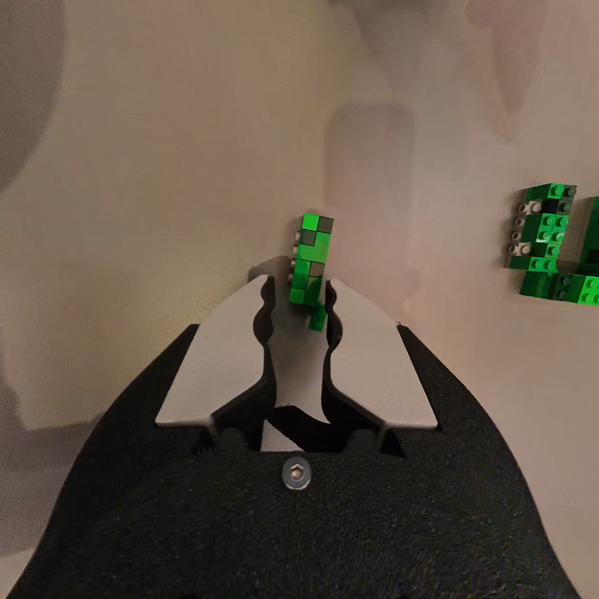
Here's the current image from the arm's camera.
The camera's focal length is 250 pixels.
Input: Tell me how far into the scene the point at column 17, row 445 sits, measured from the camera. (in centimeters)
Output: 16.0 centimeters
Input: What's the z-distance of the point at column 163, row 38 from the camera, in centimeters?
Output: 12.3 centimeters
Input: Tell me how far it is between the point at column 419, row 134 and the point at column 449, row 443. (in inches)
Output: 6.1 inches
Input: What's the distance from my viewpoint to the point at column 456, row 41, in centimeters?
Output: 13.3 centimeters
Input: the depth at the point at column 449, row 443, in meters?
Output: 0.058 meters
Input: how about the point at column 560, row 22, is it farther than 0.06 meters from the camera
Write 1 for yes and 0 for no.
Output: 1
